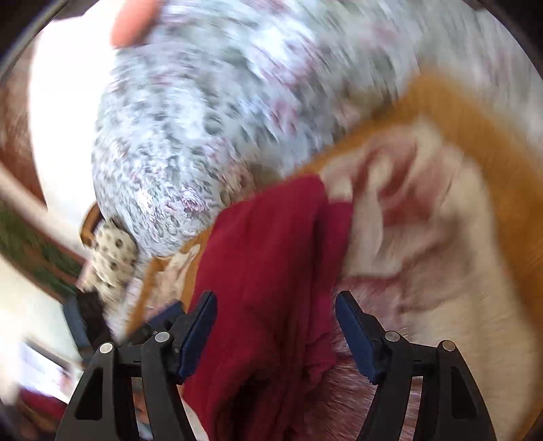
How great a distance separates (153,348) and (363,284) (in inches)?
5.19

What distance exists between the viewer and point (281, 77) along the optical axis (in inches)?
9.30

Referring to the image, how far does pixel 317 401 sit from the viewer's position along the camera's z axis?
0.352 feet

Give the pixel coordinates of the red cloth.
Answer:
(272, 258)

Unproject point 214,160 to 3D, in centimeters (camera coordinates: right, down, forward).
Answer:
(-11.3, -15.2, 37.2)

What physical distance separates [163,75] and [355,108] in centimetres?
38.1

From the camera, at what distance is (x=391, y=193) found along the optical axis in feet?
0.505

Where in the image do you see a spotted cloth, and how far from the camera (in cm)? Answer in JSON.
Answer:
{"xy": [112, 258], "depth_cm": 65.4}

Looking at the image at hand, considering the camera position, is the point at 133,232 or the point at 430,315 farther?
the point at 133,232

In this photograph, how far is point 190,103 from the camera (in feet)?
1.059

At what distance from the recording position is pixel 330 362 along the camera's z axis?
4.73 inches

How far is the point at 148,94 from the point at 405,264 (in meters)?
0.545

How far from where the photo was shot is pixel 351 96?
0.706ft

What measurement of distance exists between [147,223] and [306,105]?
0.631 metres

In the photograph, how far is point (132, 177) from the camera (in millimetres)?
531

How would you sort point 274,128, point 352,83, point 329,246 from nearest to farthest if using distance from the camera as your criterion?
1. point 329,246
2. point 352,83
3. point 274,128

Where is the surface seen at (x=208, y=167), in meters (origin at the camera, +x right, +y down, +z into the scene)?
(-0.129, -0.146, 0.386)

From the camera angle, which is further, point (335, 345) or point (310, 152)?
point (310, 152)

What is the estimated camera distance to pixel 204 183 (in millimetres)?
414

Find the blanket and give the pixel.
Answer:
[458,112]
